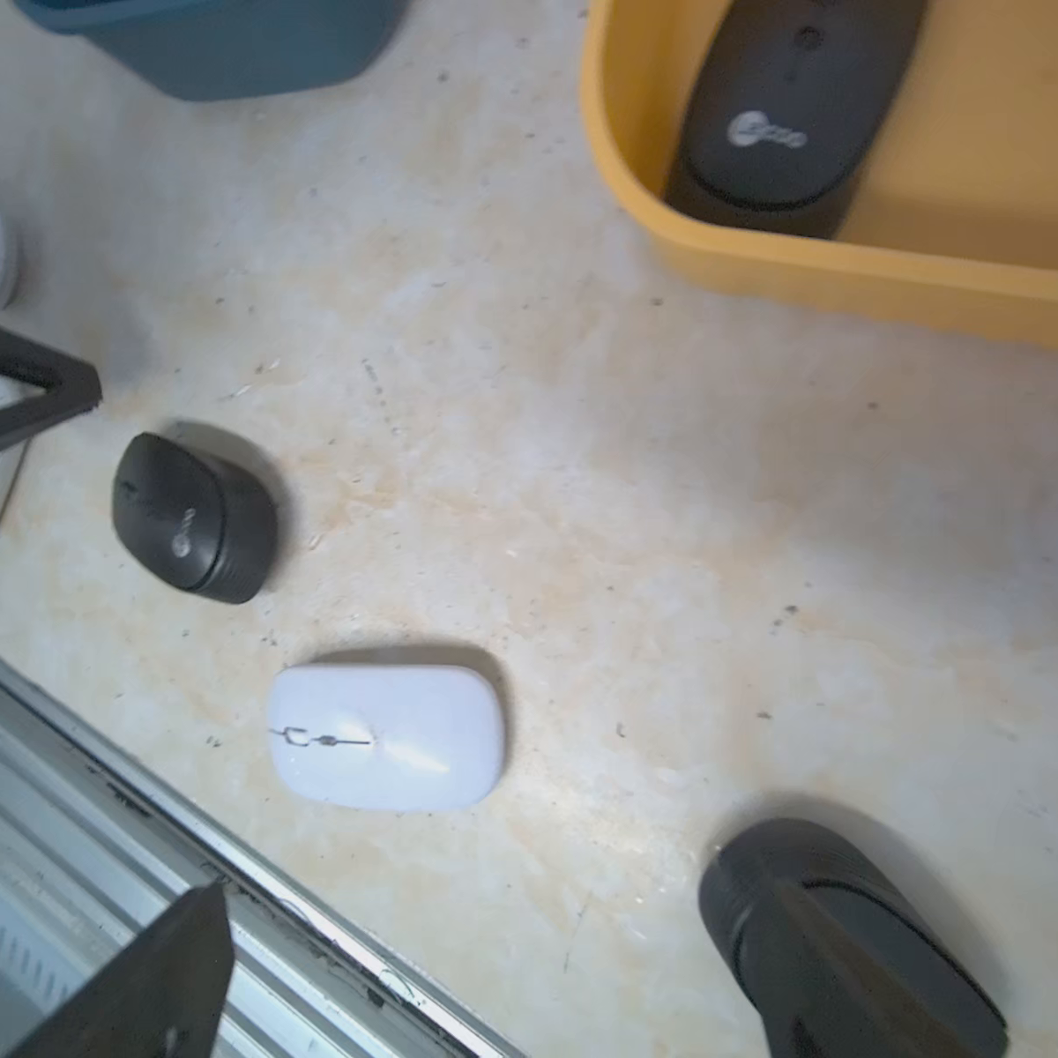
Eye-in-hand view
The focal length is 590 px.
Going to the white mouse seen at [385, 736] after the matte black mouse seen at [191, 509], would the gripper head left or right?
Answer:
right
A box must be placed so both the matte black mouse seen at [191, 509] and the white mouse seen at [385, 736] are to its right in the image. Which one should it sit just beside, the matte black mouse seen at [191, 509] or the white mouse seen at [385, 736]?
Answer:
the matte black mouse
